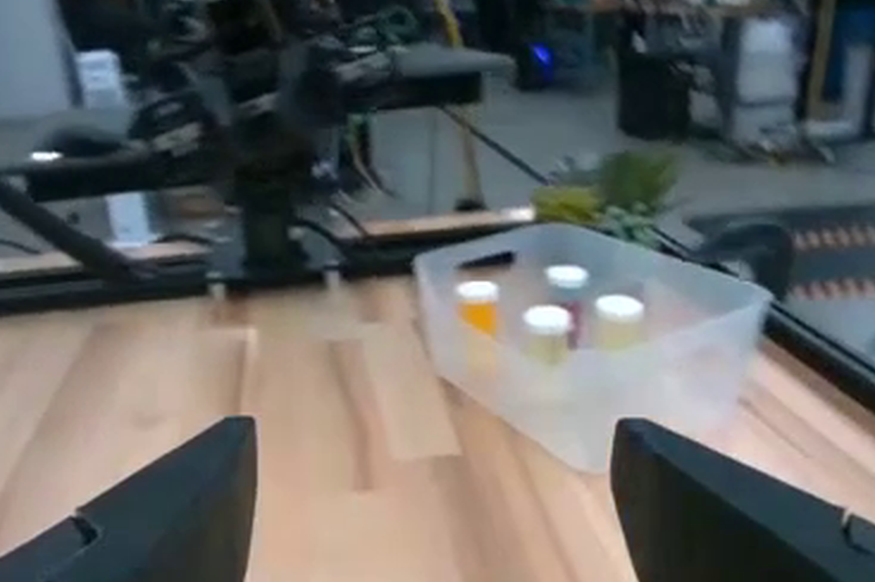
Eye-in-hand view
Operator: Advance the TCP 200 mm along its approach direction: would it remain short of the round white cap at (480, 289)? Reply YES or NO.
Robot: YES
Operator: In this picture, the round white cap at (480, 289) is left of the gripper or right?
Robot: From what I can see, right.
